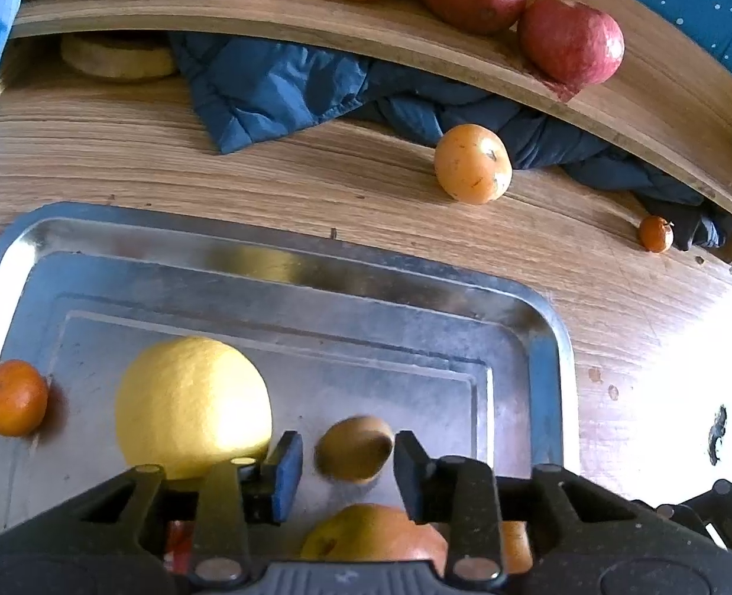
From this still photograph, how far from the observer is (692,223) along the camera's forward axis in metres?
0.293

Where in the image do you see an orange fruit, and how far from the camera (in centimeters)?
(472,170), 22.6 centimeters

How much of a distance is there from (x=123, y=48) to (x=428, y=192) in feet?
0.723

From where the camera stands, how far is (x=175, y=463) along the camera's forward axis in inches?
4.00

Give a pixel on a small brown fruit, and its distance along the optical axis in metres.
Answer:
(354, 449), 0.161 metres

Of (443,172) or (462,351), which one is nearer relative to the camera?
(462,351)

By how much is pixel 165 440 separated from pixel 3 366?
0.324ft

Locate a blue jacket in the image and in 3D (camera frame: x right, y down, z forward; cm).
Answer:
[285,86], at (-4.4, -12.1, 22.7)

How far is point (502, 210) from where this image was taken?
0.861 ft

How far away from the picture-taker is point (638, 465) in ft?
0.677

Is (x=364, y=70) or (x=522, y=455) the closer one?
(x=522, y=455)

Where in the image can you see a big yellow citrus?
(192, 400)

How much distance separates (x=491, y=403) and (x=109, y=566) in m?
0.182

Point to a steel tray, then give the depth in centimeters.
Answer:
(282, 239), 19.8 centimeters

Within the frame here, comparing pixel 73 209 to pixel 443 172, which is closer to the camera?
pixel 73 209

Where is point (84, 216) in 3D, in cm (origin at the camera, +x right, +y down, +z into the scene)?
(-13.4, -4.2, 17.8)

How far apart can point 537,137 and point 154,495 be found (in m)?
0.286

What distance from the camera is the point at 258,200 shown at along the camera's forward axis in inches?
8.79

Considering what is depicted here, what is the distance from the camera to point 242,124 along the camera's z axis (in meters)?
0.230

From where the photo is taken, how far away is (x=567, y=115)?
23.6 cm

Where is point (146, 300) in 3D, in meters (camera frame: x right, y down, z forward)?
(-0.099, 0.000, 0.182)

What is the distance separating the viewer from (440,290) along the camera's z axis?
0.692 ft

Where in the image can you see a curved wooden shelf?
(404, 39)
